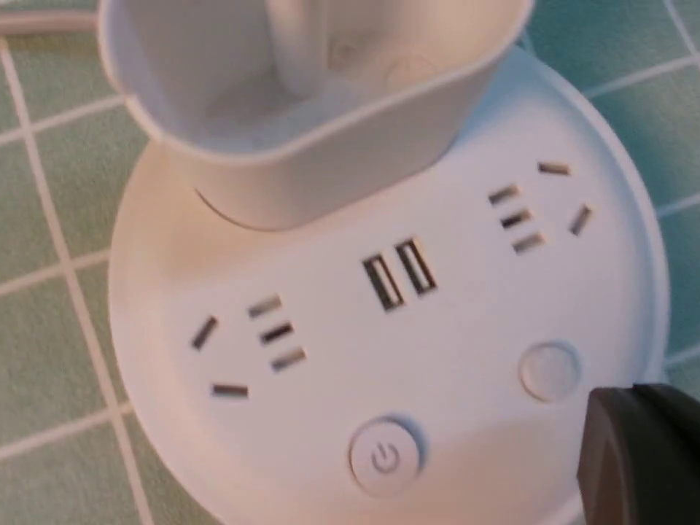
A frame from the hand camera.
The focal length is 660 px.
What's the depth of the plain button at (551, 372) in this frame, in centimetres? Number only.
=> 15.0
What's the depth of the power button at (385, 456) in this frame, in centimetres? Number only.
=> 14.5
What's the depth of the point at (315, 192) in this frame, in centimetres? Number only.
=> 13.5
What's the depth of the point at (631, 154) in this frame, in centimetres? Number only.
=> 19.2
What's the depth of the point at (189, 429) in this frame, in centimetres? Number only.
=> 14.7
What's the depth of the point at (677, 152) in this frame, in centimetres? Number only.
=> 19.4
